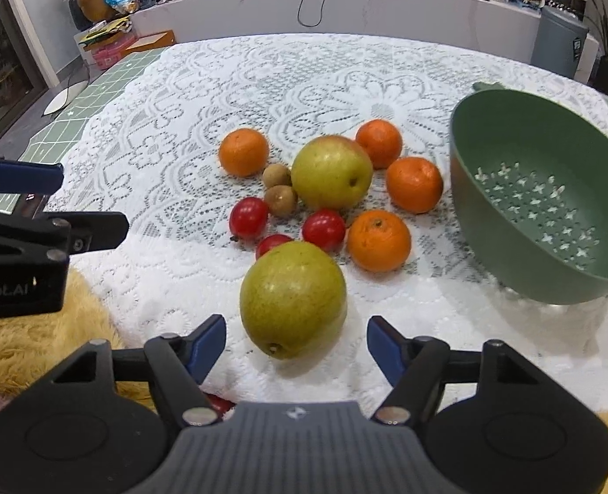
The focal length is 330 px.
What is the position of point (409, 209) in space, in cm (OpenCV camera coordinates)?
(8.3, -2.9, 24.9)

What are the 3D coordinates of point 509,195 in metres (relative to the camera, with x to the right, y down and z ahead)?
(0.194, -0.048, 0.264)

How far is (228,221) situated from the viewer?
255 mm

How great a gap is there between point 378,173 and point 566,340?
0.22 metres

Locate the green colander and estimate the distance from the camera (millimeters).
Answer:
(552, 207), 252 millimeters

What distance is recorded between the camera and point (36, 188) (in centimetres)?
14.4

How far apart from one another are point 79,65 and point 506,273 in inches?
119.19

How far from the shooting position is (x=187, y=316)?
230mm

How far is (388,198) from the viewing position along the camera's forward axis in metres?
0.28

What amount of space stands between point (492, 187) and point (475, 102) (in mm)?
85

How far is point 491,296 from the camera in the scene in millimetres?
214

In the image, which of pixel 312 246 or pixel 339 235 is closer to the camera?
pixel 312 246

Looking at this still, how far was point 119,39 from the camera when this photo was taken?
1.56 metres

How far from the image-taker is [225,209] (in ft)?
0.94

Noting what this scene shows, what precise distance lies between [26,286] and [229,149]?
0.24 metres

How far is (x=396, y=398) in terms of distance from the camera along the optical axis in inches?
2.55

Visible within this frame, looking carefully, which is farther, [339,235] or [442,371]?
[339,235]

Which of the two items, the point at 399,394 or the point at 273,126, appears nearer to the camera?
the point at 399,394
